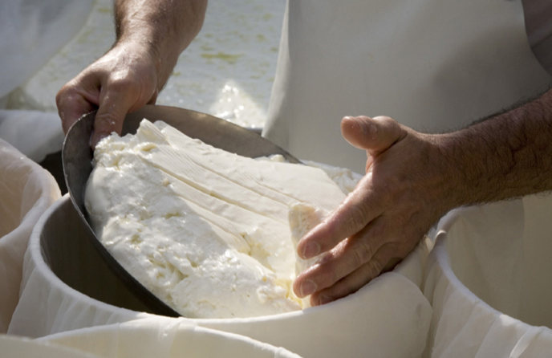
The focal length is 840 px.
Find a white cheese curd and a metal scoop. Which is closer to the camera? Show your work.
White cheese curd: at (203, 221), depth ≈ 66.9 cm
Metal scoop: at (131, 124), depth ≈ 81.8 cm
Compare the depths: 66.9 < 81.8
Closer: white cheese curd
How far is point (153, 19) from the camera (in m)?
0.975
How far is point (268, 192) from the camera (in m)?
0.730
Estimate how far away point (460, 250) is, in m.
0.713
